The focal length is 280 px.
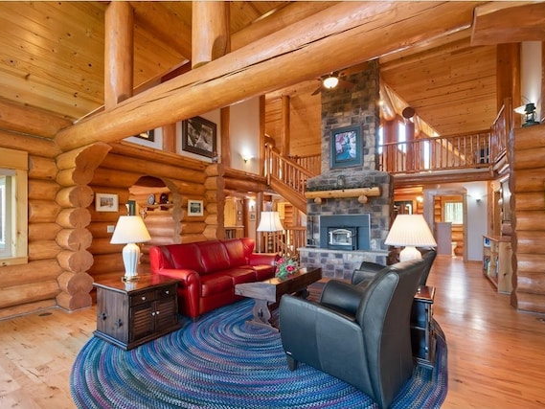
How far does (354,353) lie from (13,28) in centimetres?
432

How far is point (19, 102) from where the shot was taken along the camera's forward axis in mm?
3456

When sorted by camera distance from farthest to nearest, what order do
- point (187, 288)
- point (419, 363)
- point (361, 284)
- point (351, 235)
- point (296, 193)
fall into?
point (296, 193) → point (351, 235) → point (187, 288) → point (361, 284) → point (419, 363)

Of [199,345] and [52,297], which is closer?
[199,345]

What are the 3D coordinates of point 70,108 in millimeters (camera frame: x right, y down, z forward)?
(-2808, -1328, 3765)

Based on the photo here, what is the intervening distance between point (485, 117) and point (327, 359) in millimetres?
9016

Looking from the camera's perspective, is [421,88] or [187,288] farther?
[421,88]

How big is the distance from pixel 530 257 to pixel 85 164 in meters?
6.10

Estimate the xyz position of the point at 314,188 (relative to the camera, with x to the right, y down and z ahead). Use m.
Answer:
(0.98, -0.38, 6.68)

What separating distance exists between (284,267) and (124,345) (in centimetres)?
189

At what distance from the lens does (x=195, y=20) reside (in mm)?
2537

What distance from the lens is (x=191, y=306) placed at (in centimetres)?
334

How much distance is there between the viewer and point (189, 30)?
363cm

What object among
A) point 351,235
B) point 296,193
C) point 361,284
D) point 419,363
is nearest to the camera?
point 419,363

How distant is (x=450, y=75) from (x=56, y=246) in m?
9.23

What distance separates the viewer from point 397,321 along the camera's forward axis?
1926 millimetres

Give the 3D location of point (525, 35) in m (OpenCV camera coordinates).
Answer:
(1.41, -0.95, 1.64)

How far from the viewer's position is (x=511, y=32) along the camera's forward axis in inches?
63.2

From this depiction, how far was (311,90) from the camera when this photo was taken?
28.7 ft

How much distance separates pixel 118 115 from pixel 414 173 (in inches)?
284

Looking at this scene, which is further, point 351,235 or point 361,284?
point 351,235

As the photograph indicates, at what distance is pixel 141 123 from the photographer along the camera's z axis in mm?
2938

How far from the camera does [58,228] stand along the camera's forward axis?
152 inches
